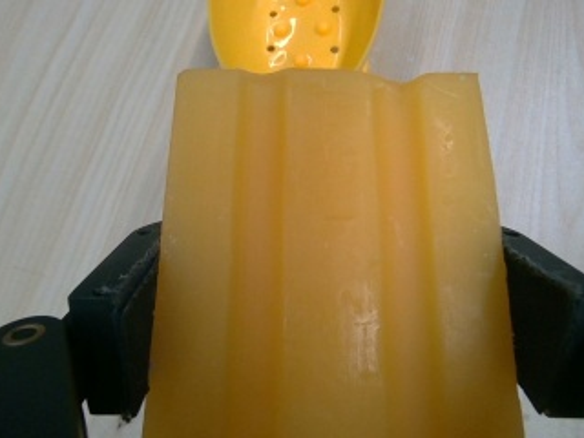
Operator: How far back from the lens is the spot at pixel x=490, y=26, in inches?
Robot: 8.5 in
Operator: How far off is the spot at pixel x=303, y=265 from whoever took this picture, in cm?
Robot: 7.4 cm
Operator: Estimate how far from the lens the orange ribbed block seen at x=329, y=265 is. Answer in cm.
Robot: 7.4 cm
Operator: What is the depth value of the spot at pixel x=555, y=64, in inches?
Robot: 8.2 in
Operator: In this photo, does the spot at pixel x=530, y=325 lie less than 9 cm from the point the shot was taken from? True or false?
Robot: true
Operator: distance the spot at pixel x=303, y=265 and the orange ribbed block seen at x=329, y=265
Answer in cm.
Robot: 0.5 cm
